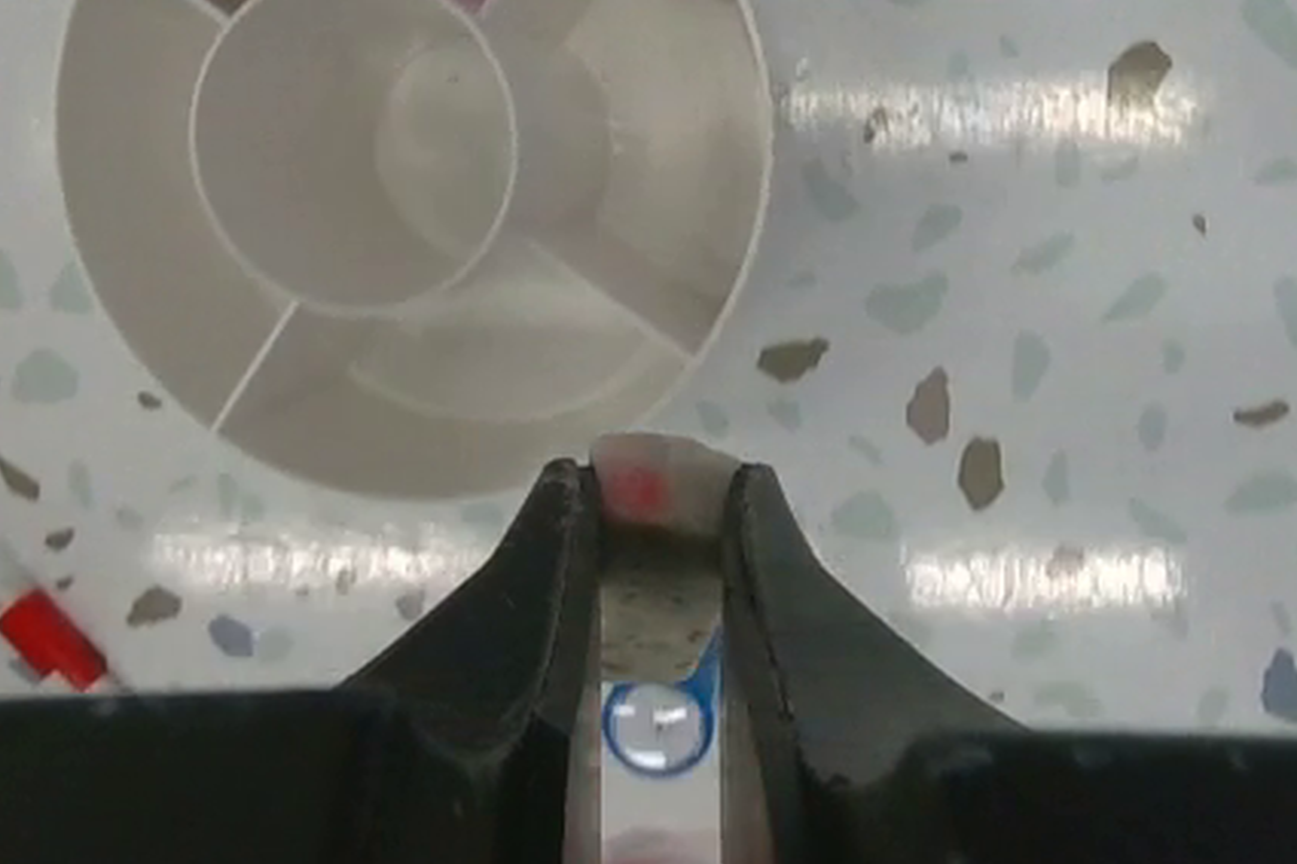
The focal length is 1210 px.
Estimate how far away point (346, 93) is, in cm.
27.3
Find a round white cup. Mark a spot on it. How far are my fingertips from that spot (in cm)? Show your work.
Where the fingertips would meet: pixel (662, 489), depth ≈ 14.9 cm
Round white cup: pixel (376, 141), depth ≈ 30.3 cm
Forward = object depth - fingertip depth = 30.3 - 14.9 = 15.4 cm
Right of the fingertips ≈ -7.4 cm
Down from the fingertips ≈ -6.9 cm
Distance = √(forward² + right² + down²) = √(15.4² + (-7.4)² + (-6.9)²) = 18.4 cm
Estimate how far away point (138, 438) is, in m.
0.357
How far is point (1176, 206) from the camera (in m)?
0.315
